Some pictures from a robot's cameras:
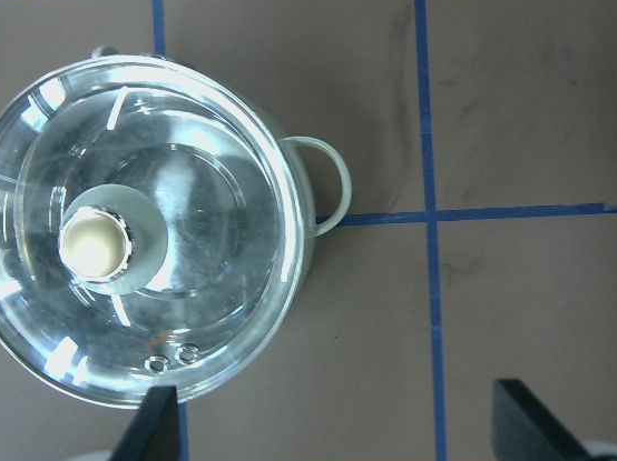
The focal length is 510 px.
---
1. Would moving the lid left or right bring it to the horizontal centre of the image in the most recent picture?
right
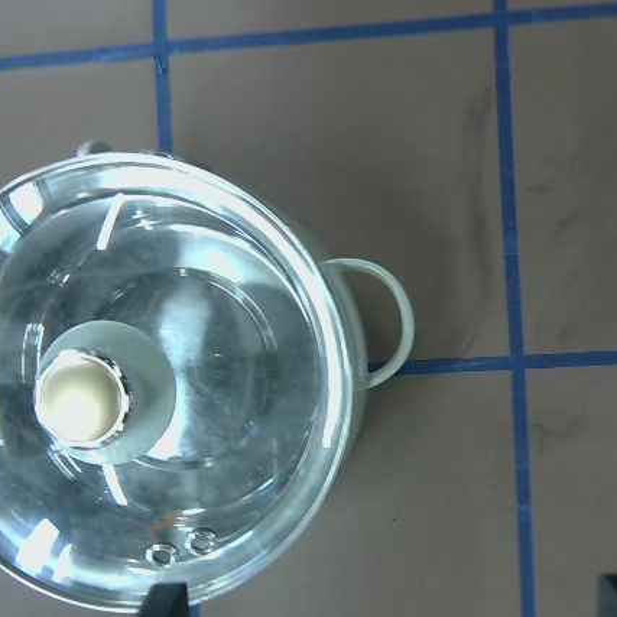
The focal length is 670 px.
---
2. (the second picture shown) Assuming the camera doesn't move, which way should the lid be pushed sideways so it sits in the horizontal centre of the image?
right
